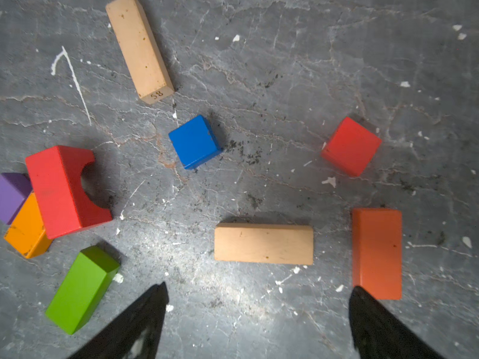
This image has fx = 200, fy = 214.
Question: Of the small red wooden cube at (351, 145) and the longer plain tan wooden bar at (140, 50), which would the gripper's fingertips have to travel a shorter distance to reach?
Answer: the small red wooden cube

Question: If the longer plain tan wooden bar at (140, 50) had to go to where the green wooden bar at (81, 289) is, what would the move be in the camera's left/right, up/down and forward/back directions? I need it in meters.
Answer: left: 0.052 metres, down: 0.179 metres, forward: 0.007 metres

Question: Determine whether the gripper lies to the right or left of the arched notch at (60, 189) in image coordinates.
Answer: right

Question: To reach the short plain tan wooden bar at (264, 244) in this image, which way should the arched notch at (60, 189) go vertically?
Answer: down

